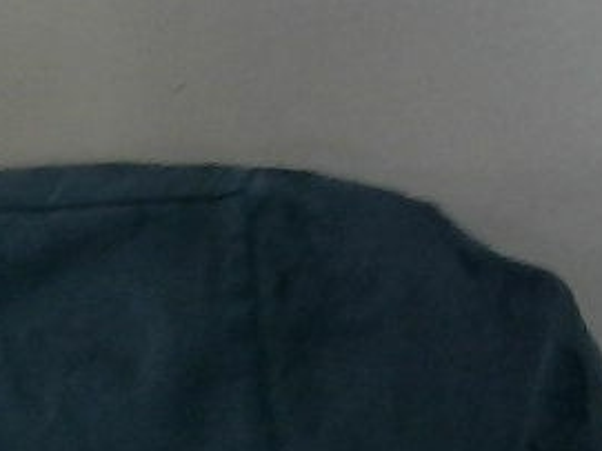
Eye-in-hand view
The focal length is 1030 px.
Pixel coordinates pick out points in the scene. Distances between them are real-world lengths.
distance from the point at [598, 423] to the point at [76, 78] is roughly 20.1 cm
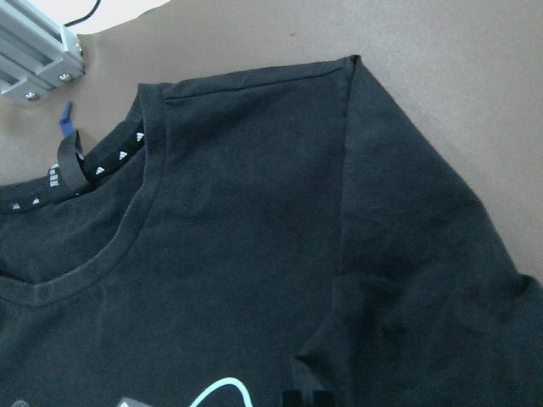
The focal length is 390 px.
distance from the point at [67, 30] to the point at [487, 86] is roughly 29.0 cm
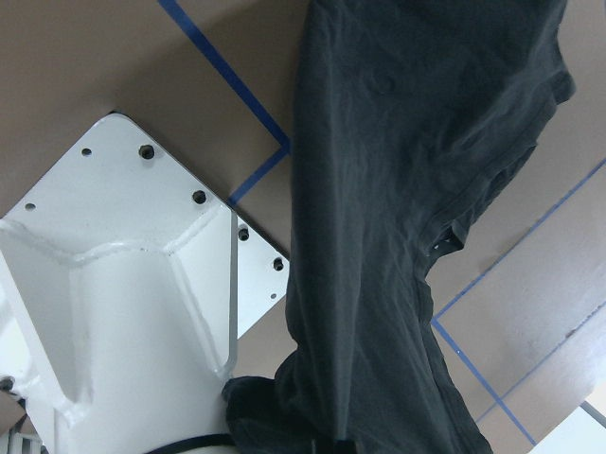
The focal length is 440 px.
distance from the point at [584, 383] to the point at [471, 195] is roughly 88.9 cm
